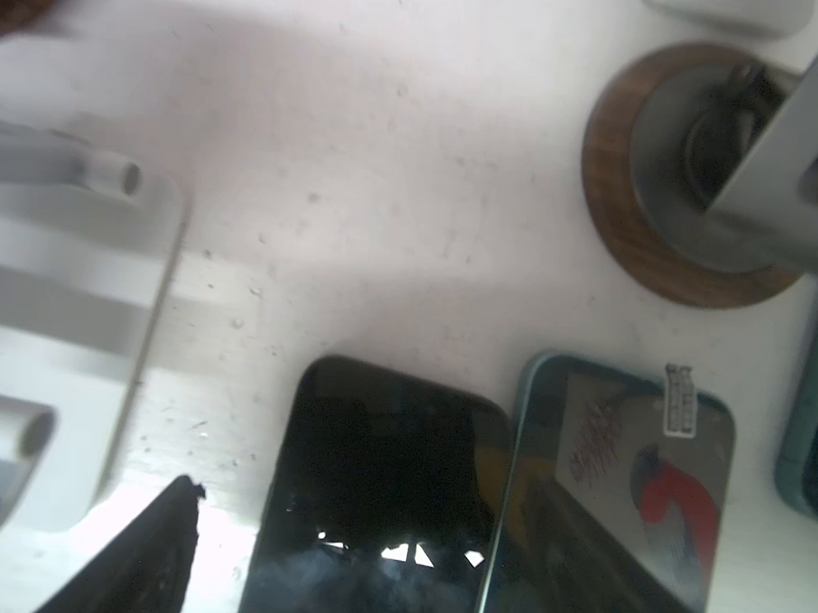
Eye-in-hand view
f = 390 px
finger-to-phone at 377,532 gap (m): 0.040
